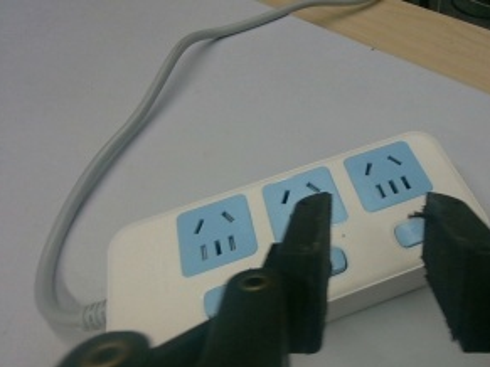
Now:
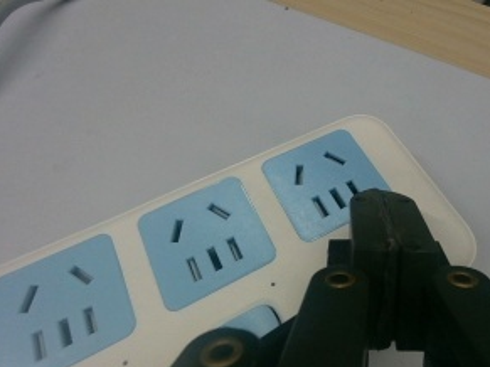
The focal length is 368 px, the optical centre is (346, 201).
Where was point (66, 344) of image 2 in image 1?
[218, 253]
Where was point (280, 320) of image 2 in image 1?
[346, 260]
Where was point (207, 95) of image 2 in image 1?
[308, 111]
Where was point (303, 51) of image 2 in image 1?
[382, 82]
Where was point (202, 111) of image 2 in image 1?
[303, 123]
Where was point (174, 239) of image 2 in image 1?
[283, 202]
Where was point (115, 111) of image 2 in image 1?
[244, 119]
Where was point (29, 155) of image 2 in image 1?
[189, 145]
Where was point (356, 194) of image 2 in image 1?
[406, 185]
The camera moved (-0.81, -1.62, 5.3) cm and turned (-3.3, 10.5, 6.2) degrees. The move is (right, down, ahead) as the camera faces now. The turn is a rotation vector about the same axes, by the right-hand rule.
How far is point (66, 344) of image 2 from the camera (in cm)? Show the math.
Same point in image 1: (218, 253)
Lens distortion: small
Without the rotation = (218, 253) rotated by (3.3, -10.5, -6.2) degrees = (144, 253)
Disparity in y = 253 - 344 = -91 px
Pixels from centre = 253 - 201 = 52 px
Depth = (focal length × move down - pixels from centre × move ahead) / disparity = (368 × (-1.62) - 52 × 5.3) / (-91) = (-596.16 - 275.6) / (-91) = -871.76 / (-91) = 9.6 cm
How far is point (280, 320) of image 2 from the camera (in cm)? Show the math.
Same point in image 1: (346, 260)
Lens distortion: small
Without the rotation = (346, 260) rotated by (3.3, -10.5, -6.2) degrees = (284, 242)
Disparity in y = 242 - 320 = -78 px
Pixels from centre = 242 - 201 = 41 px
Depth = (focal length × move down - pixels from centre × move ahead) / disparity = (368 × (-1.62) - 41 × 5.3) / (-78) = (-596.16 - 217.3) / (-78) = -813.46 / (-78) = 10.4 cm
